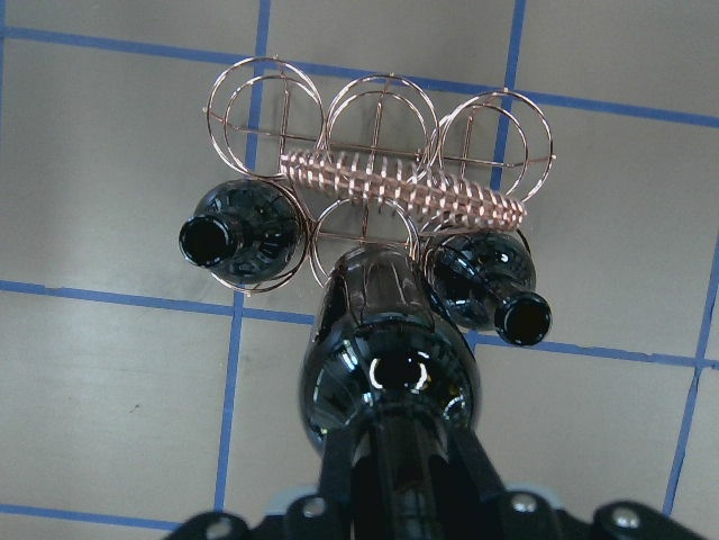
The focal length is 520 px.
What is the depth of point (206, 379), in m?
0.53
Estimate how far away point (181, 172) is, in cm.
49.8
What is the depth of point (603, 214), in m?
0.51
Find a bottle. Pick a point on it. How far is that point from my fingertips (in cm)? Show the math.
Where the fingertips would meet: pixel (401, 462), depth ≈ 16.0 cm
Bottle: pixel (240, 235), depth ≈ 27.5 cm
Forward = object depth - fingertip depth = 27.5 - 16.0 = 11.5 cm
Right of the fingertips ≈ -7.7 cm
Down from the fingertips ≈ -7.6 cm
Straight-line distance = sqrt(forward^2 + right^2 + down^2) = sqrt(11.5^2 + (-7.7)^2 + (-7.6)^2) = 15.8 cm
